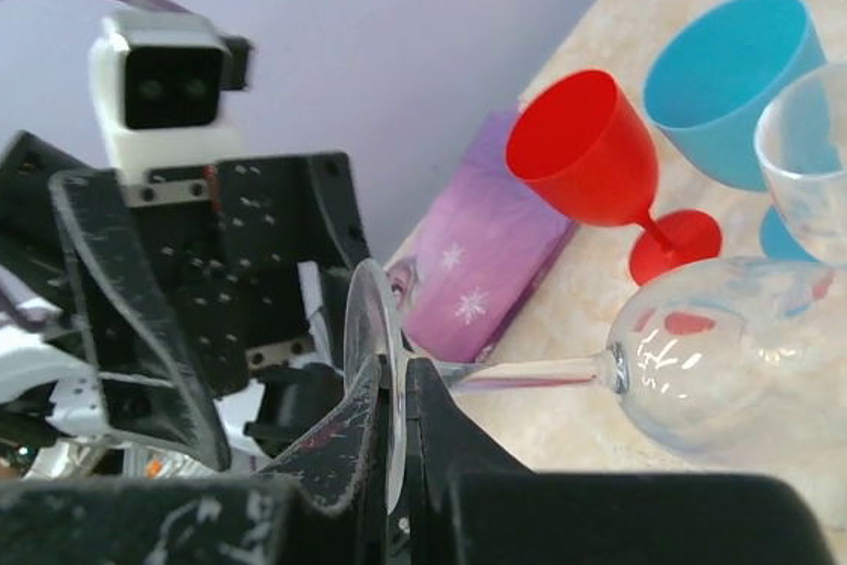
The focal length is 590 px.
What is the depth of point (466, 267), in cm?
61.7
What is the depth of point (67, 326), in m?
0.354
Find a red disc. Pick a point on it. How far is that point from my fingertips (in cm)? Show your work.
Where the fingertips would meet: at (404, 371), depth ~ 14.9 cm
Red disc: at (692, 229), depth ~ 45.6 cm
Ahead = object depth - fingertip depth = 45.6 - 14.9 = 30.7 cm
Right of the fingertips ~ 21.6 cm
Down from the fingertips ~ -6.8 cm
Distance = sqrt(ahead**2 + right**2 + down**2) = sqrt(30.7**2 + 21.6**2 + (-6.8)**2) = 38.1 cm
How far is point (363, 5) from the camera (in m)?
0.684
